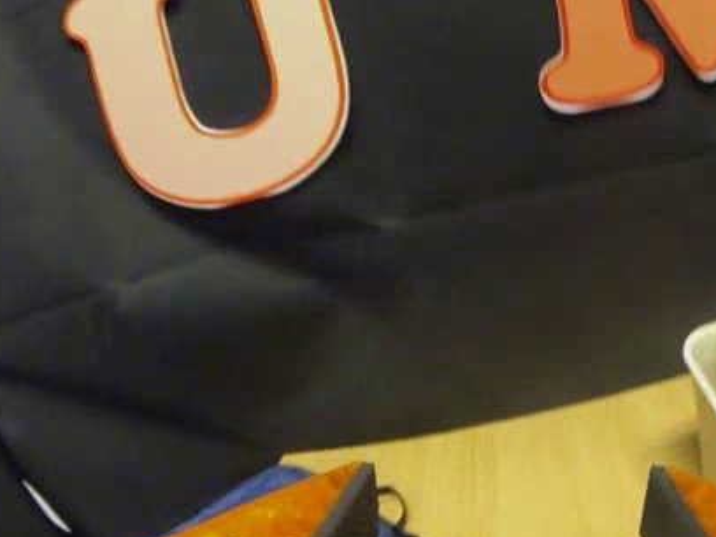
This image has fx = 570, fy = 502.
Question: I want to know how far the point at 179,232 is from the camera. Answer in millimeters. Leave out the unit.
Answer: 618

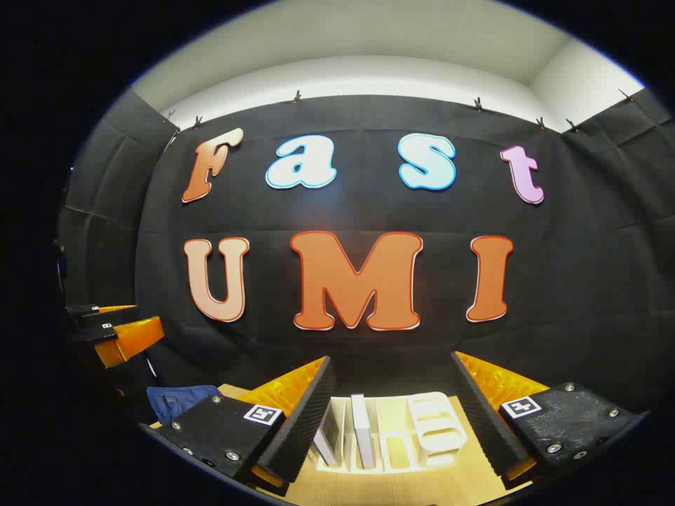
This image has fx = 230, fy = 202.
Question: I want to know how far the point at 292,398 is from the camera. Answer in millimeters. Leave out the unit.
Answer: 91

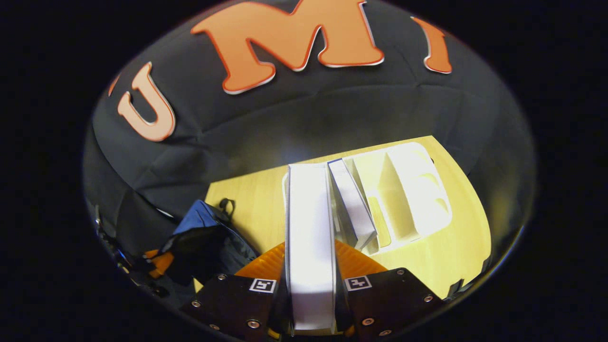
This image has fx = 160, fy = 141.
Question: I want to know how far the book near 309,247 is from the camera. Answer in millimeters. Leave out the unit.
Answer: 105

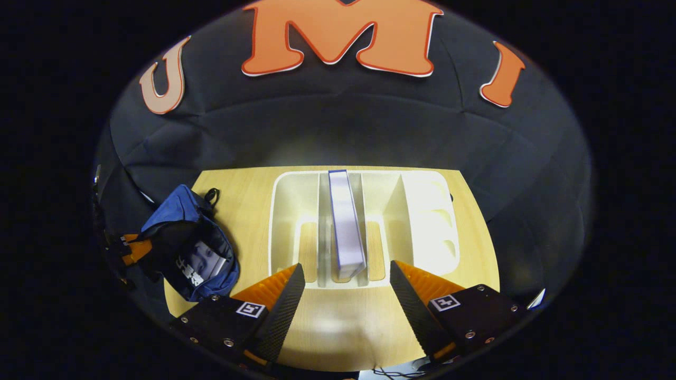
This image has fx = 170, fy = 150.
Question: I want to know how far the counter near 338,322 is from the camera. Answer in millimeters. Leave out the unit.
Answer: 292

